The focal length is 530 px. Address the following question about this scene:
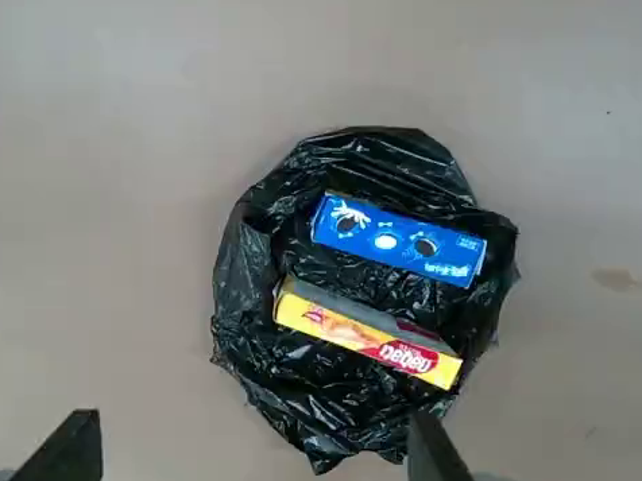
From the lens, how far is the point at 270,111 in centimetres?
56.7

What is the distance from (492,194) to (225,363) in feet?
1.178

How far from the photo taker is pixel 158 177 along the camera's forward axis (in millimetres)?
575

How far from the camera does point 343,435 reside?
590mm

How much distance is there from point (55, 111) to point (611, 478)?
2.687 ft

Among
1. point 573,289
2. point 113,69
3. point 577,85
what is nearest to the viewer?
point 113,69

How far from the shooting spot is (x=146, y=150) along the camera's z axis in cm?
56.8

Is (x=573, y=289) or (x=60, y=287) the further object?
(x=573, y=289)

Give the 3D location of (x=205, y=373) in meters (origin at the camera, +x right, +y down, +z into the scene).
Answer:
(-0.142, 0.164, 0.631)

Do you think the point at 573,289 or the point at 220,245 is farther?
the point at 573,289

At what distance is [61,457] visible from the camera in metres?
0.112

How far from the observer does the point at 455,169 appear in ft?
1.837

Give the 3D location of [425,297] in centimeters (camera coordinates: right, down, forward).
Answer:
(12.0, 6.6, 61.7)

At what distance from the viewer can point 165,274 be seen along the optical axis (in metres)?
0.600

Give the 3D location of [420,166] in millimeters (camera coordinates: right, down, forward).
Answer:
(102, -77, 556)

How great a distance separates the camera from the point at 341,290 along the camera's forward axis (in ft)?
2.011

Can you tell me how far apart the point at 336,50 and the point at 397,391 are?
0.393 metres

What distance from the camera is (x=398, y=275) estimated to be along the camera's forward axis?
611 millimetres

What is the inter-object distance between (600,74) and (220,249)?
0.450m

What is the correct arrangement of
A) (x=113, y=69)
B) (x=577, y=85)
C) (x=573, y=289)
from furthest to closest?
(x=573, y=289), (x=577, y=85), (x=113, y=69)

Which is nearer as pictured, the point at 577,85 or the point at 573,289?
the point at 577,85

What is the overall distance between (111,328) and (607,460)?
0.651m

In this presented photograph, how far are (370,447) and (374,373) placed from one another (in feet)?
0.284
